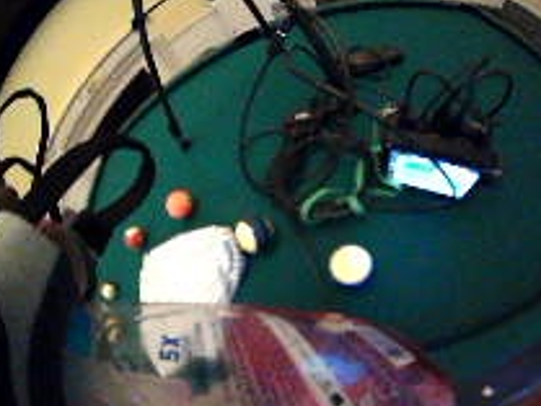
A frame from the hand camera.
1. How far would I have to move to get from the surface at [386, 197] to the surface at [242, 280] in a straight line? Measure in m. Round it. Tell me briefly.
Somewhere around 0.25m.
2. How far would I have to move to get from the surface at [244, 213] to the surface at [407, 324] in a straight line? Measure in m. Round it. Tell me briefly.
Somewhere around 0.31m.
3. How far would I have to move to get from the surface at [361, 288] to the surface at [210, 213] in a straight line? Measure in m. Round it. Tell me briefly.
Somewhere around 0.31m.
